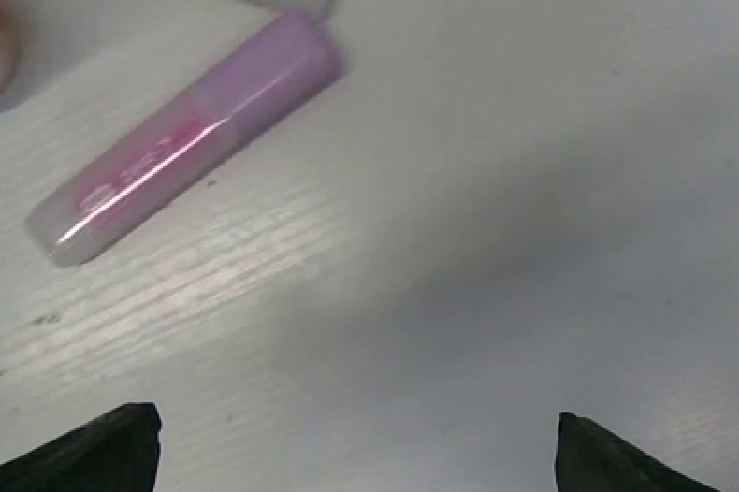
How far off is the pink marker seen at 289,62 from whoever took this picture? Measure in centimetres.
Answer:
23.5 cm
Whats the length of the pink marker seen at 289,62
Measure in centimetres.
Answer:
11.9 cm
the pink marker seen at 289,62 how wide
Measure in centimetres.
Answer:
2.4 cm
